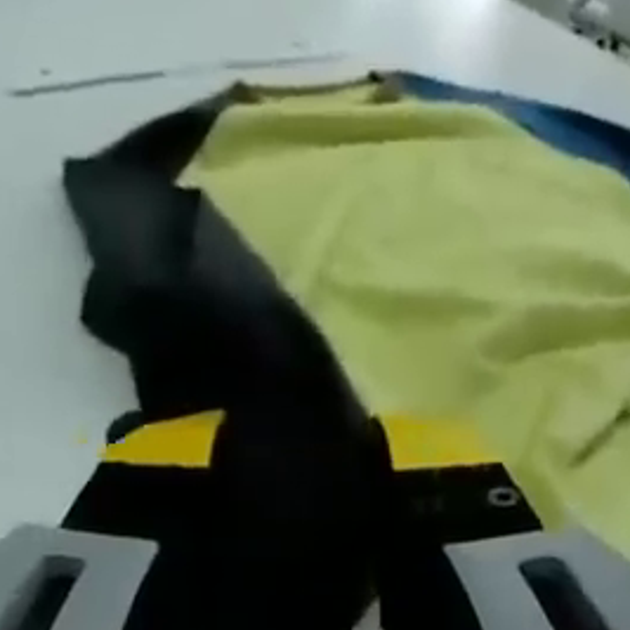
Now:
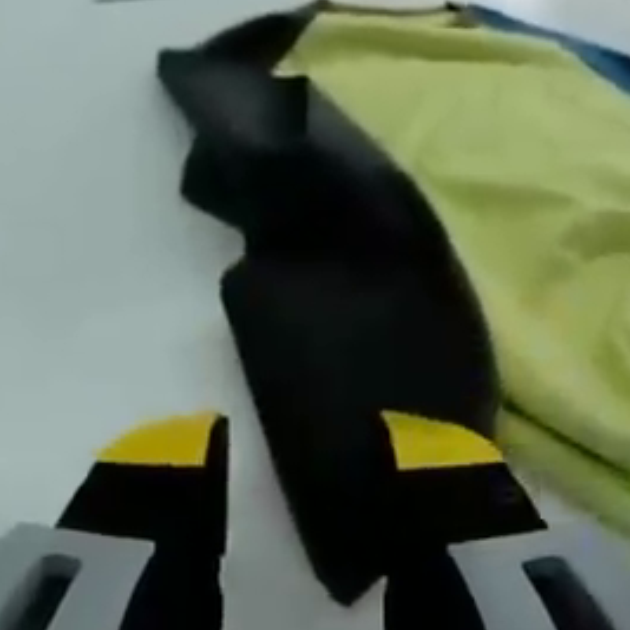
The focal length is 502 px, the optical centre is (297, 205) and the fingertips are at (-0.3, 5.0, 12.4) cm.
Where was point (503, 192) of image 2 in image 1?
[418, 297]
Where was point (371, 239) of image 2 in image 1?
[258, 376]
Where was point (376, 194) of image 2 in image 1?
[261, 326]
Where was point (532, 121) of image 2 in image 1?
[454, 204]
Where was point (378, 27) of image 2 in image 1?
[293, 113]
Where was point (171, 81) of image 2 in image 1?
[74, 194]
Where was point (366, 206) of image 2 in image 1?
[251, 341]
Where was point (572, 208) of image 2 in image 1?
[495, 310]
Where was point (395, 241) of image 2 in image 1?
[283, 378]
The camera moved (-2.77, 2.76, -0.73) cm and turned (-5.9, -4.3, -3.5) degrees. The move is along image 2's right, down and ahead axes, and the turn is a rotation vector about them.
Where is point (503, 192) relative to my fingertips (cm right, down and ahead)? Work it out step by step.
Same point in image 1: (418, 297)
Lens distortion: too large to triangulate
Depth ≈ 21.3 cm
Right of the camera ≈ 9.3 cm
Down from the camera ≈ -0.6 cm
Offset = (right, down, depth) - fingertips = (9.3, -0.6, 21.3) - (-0.3, 5.0, 12.4) = (9.6, -5.6, 8.9) cm
Between the fingers? no
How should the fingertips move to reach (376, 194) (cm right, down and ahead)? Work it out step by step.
Same point in image 1: (261, 326)
Lens distortion: small
Without the rotation = (261, 326) rotated by (5.9, 4.3, 3.5) degrees = (293, 271)
Parallax in x = 293 - 376 = -83 px
Pixels from centre = 293 - 297 = -4 px
Depth = (focal length * move right - pixels from centre * move ahead) / parallax = (502 * (-2.77) - (-4) * (-0.73)) / (-83) = (-1390.54 - 2.92) / (-83) = -1393.46 / (-83) = 16.8 cm
Right of the camera = (x - centre x) * depth / focal length = (376 - 297) * 16.8 / 502 = 2.6 cm
Down from the camera = (y - centre y) * depth / focal length = (194 - 205) * 16.8 / 502 = -0.4 cm
Offset = (right, down, depth) - fingertips = (2.6, -0.4, 16.8) - (-0.3, 5.0, 12.4) = (2.9, -5.4, 4.4) cm
Between the fingers? no
